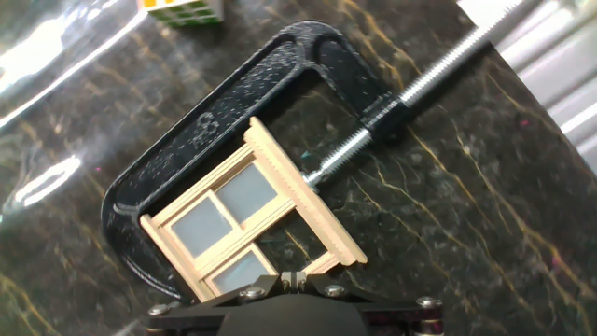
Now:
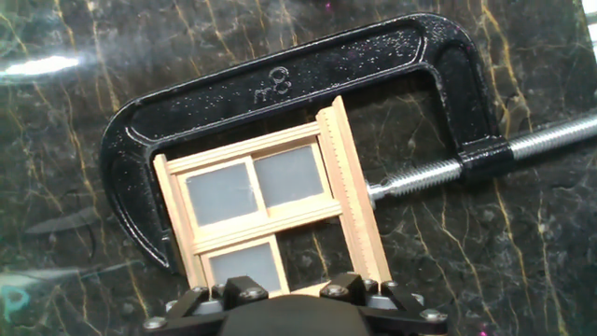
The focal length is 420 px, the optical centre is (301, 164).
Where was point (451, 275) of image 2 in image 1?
[407, 219]
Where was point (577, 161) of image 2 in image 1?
[472, 82]
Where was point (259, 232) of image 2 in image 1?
[240, 245]
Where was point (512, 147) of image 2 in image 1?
[403, 97]
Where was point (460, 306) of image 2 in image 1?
[426, 242]
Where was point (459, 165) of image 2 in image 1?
[367, 131]
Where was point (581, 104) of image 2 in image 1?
[453, 33]
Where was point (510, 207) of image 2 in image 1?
[432, 144]
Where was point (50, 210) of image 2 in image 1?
[89, 287]
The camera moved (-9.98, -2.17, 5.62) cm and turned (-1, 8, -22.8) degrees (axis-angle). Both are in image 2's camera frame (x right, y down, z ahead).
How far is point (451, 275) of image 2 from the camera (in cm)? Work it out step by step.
Same point in image 1: (407, 219)
Lens distortion: small
With the camera's turn undone = (407, 219) rotated by (1, -8, 22.8) degrees = (320, 235)
Disparity in x = 320 - 451 = -131 px
Pixels from centre = 320 - 301 = 19 px
Depth = (focal length * move right - pixels from centre * move ahead) / disparity = (420 * (-9.98) - 19 * 5.62) / (-131) = (-4191.6 - 106.78) / (-131) = -4298.38 / (-131) = 32.8 cm
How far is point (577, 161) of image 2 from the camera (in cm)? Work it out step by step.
Same point in image 1: (472, 82)
Lens distortion: small
With the camera's turn undone = (472, 82) rotated by (1, -8, 22.8) degrees = (427, 137)
Disparity in x = 427 - 577 = -150 px
Pixels from centre = 427 - 301 = 126 px
Depth = (focal length * move right - pixels from centre * move ahead) / disparity = (420 * (-9.98) - 126 * 5.62) / (-150) = (-4191.6 - 708.12) / (-150) = -4899.72 / (-150) = 32.7 cm
